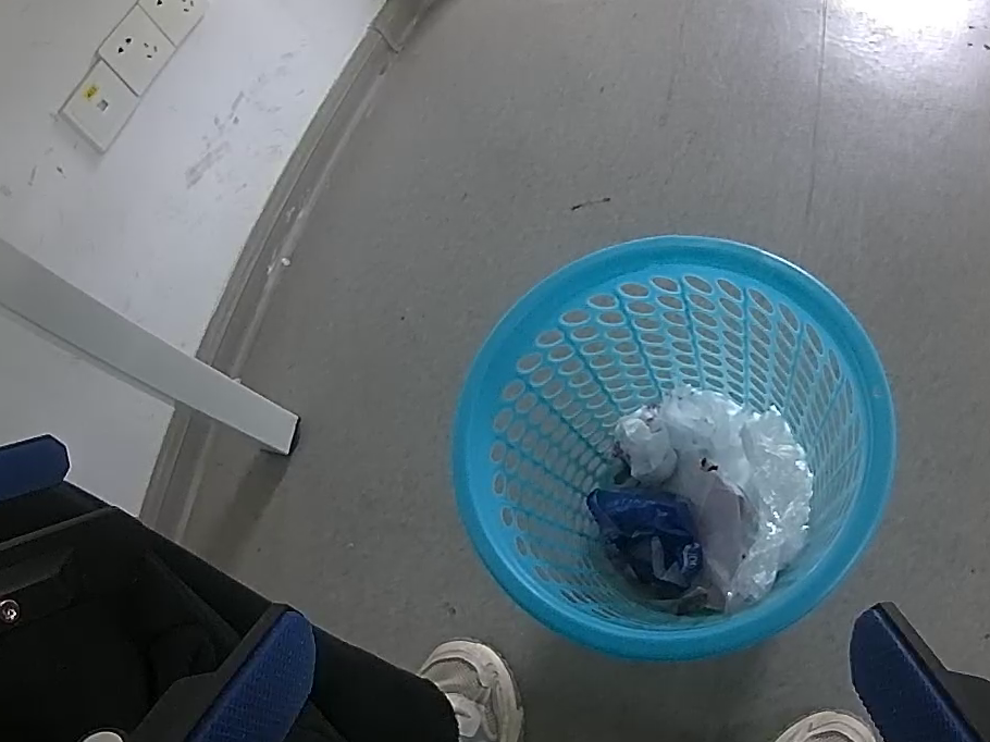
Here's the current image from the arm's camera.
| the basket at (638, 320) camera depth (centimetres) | 49 |
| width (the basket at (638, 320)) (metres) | 0.26 |
